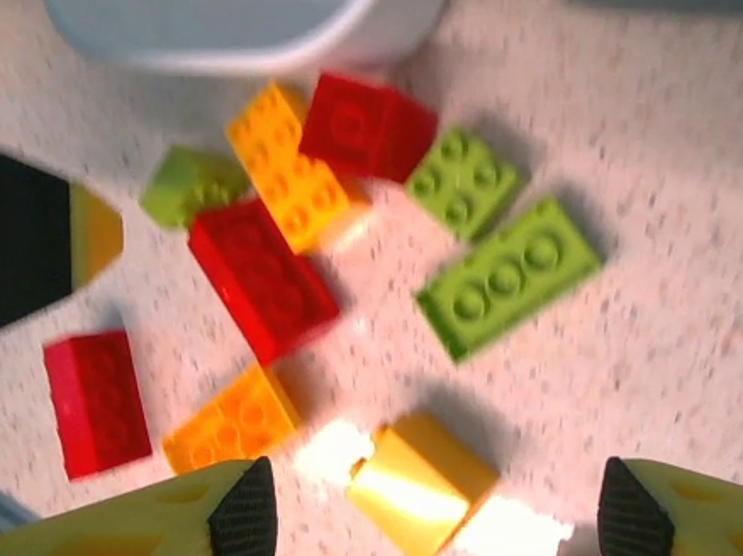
**If the arm must grab whichever item is horizontally nearer the left edge of the image, which does it take, the yellow lego at pixel [421, 485] or the red lego at pixel [90, 366]?**
The red lego

**Does the red lego at pixel [90, 366] come after or before the image centre in a left-to-right scan?**
Before

**Viewed upside down, would the yellow lego at pixel [421, 485] look higher in the photo than the red lego at pixel [90, 366]?**
Yes

